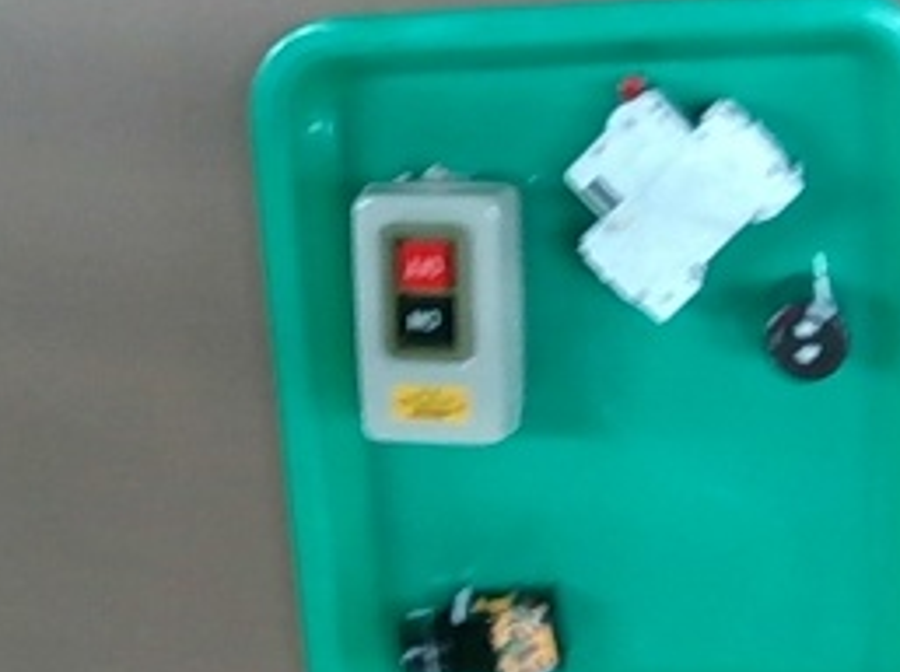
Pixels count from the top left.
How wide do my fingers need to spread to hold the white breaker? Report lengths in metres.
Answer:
0.078 m
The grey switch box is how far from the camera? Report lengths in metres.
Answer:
0.500 m
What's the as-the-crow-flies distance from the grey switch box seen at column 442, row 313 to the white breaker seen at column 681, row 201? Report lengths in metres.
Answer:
0.096 m
